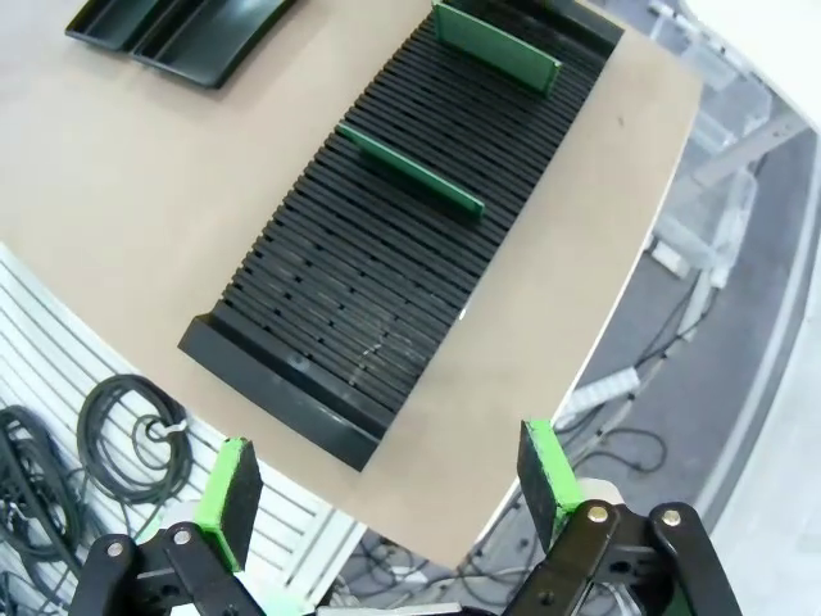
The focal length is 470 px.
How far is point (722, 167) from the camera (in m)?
0.79
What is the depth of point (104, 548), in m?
0.08
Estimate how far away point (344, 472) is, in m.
0.38
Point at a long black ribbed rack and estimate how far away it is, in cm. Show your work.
Location: (343, 300)
Opposite edges: (322, 148), (491, 256)
Size in pixels = √((491 - 322)² + (256 - 148)²) = 201 px
Actual size ≈ 17.1 cm
Distance = focal length · actual size / size in pixels = 470 · 17.1 / 201 = 40.0 cm
